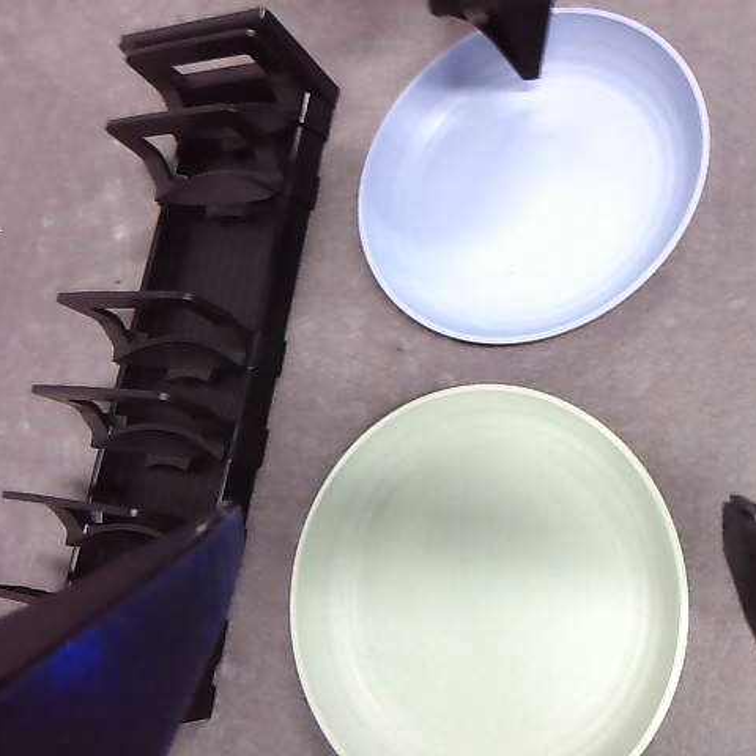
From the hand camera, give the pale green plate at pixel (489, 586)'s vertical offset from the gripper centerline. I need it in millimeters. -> 152 mm down
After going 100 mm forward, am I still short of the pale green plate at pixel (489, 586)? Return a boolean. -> true
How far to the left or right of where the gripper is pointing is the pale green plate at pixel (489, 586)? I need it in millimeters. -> 2 mm to the right
